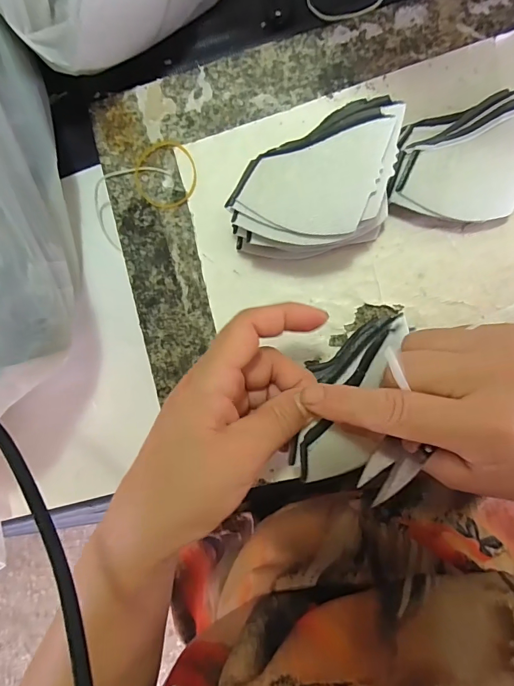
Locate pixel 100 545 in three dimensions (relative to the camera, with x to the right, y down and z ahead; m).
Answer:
(-0.076, 0.098, 0.195)

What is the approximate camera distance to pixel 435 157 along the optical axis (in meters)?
0.251

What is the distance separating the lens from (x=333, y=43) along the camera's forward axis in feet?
0.899

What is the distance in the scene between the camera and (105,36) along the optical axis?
252 mm

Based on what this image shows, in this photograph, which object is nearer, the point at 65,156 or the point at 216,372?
the point at 216,372

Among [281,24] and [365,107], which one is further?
[281,24]

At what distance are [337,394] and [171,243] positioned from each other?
16.7 cm

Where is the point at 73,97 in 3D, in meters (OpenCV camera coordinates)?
(-0.151, -0.202, 0.332)

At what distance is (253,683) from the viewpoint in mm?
202

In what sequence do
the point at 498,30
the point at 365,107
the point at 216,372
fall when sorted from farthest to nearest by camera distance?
1. the point at 498,30
2. the point at 365,107
3. the point at 216,372

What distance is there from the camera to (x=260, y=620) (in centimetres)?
25.3

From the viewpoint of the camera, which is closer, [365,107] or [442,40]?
[365,107]

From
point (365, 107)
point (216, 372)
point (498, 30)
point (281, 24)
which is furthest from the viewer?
point (281, 24)

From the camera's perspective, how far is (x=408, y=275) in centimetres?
27.4

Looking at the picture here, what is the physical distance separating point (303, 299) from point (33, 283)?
0.568ft

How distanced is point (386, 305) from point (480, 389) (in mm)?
108

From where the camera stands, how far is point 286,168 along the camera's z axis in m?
0.236

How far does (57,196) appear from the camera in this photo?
0.976ft

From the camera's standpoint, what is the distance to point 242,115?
0.926 ft

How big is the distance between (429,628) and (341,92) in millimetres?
336

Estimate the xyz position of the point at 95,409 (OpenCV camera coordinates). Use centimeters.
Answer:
(-13.2, 5.5, 33.0)

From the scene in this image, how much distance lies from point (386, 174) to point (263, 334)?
120mm

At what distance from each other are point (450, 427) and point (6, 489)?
0.341 m
